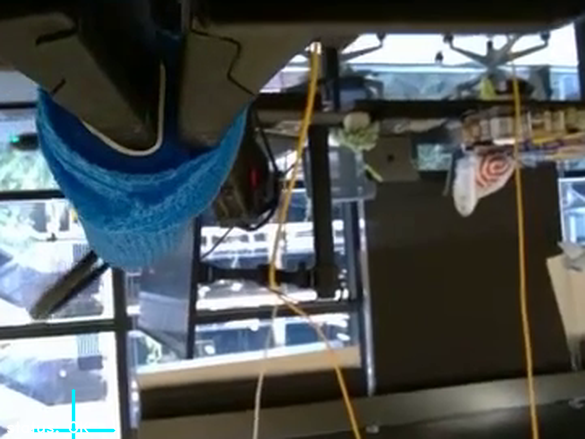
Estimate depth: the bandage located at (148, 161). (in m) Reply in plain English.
The bandage located at (148, 161) lies at roughly 0.10 m from the camera.
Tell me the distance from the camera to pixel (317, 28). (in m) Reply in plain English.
In camera coordinates, pixel (317, 28) has a depth of 0.04 m.
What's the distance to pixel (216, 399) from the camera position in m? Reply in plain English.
The distance from the camera to pixel (216, 399) is 3.34 m.
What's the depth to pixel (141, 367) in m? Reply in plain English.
The camera depth at pixel (141, 367) is 3.23 m.
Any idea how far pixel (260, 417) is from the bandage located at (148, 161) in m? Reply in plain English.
Between pixel (260, 417) and the bandage located at (148, 161), the distance is 3.47 m.
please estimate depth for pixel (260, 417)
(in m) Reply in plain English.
Pixel (260, 417) appears at a camera distance of 3.32 m.
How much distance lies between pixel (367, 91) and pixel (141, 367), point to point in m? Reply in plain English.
The segment joining pixel (367, 91) and pixel (141, 367) has a length of 2.18 m.
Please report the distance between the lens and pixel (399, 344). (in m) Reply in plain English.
As far as I can tell, pixel (399, 344) is 3.58 m from the camera.
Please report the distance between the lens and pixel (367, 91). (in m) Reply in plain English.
In camera coordinates, pixel (367, 91) has a depth of 3.13 m.
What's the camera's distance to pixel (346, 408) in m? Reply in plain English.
Pixel (346, 408) lies at roughly 3.47 m from the camera.
